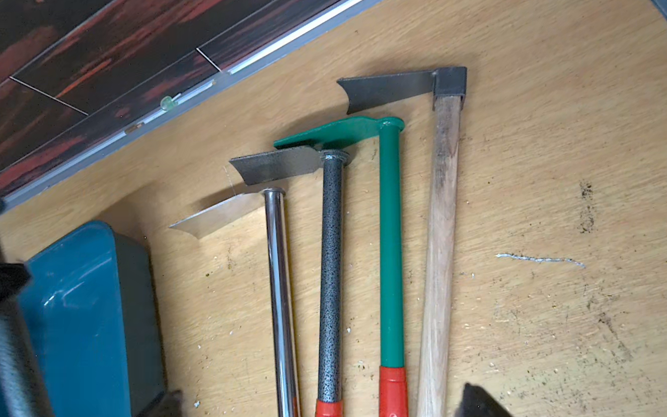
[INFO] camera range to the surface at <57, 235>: 54.4 centimetres.
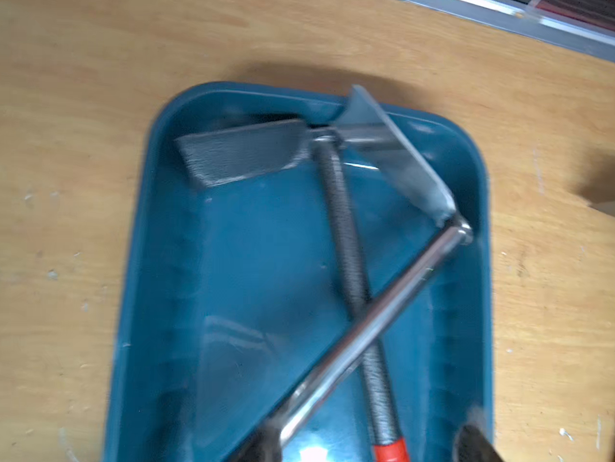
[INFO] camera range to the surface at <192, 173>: 27.9 centimetres.
